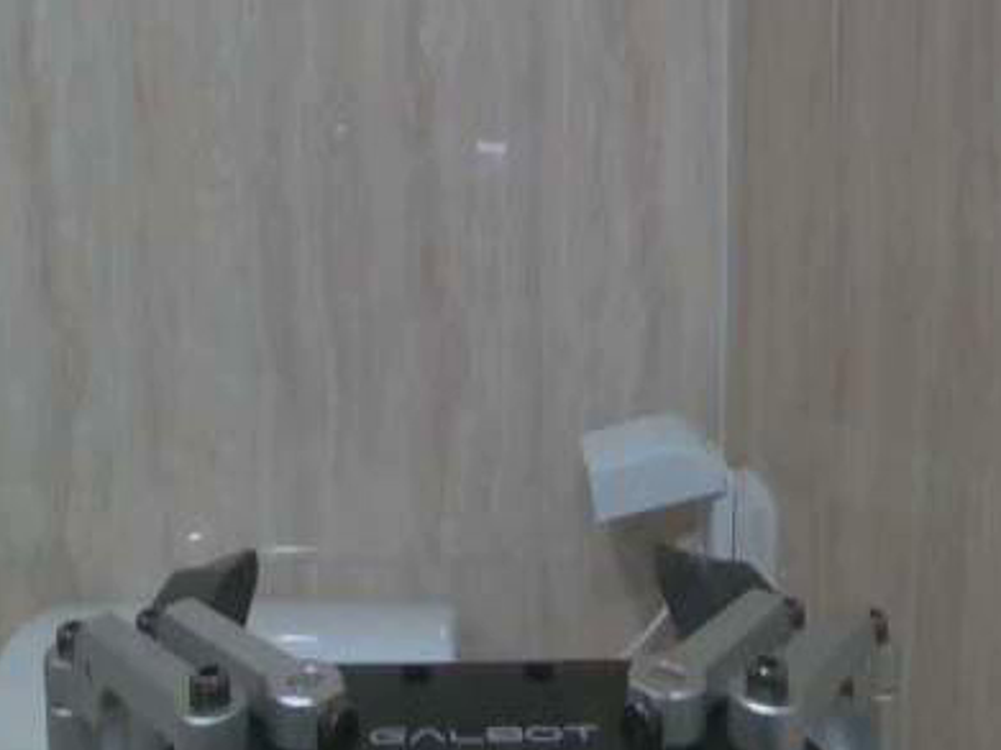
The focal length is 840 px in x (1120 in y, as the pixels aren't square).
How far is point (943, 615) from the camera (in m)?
0.43
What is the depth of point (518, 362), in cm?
81.7
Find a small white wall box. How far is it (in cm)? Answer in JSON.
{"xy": [643, 462], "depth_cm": 68.0}
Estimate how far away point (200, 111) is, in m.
0.83
